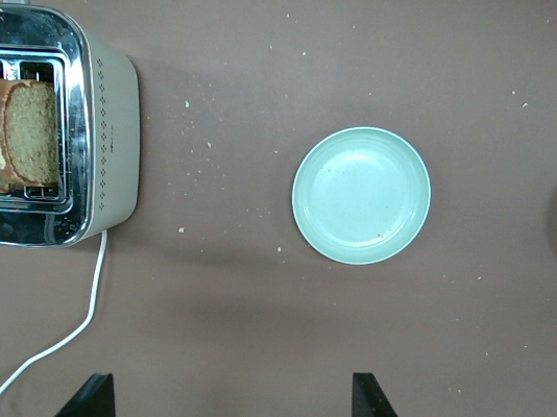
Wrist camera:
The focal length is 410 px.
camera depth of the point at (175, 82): 58.0cm.
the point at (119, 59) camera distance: 50.4cm.
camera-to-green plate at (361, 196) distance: 60.2cm.
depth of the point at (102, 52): 45.0cm.
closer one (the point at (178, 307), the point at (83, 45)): The point at (83, 45).
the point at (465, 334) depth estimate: 63.9cm.
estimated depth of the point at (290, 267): 61.9cm.
